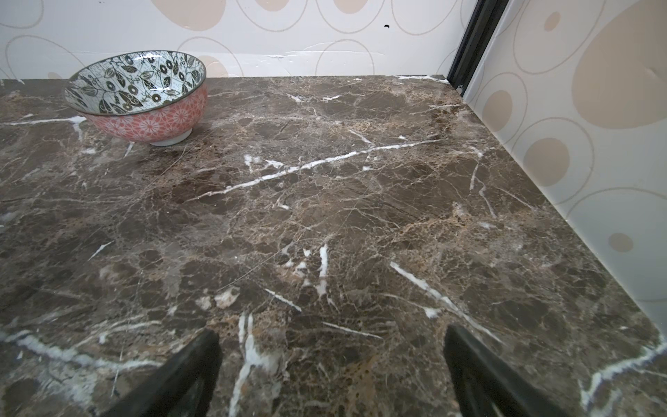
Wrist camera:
**is the patterned bowl at (140, 93) on the gripper's right side
(yes/no)**
No.

**How far forward is the patterned bowl at (140, 93), measured from the fingertips along where the gripper points? Round it.**
Approx. 22 cm.

